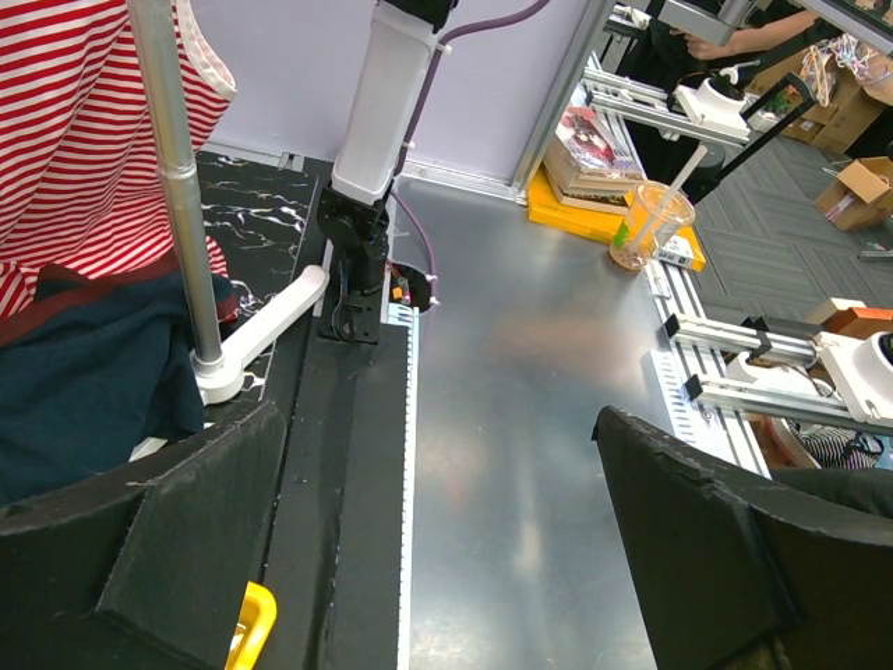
Q: Which horizontal direction in the frame should the gripper slide to line up with the yellow bin at <258, 606>?
A: left
Q: Is the navy cloth at <98, 380> to the right of the gripper? Answer yes or no.
A: no
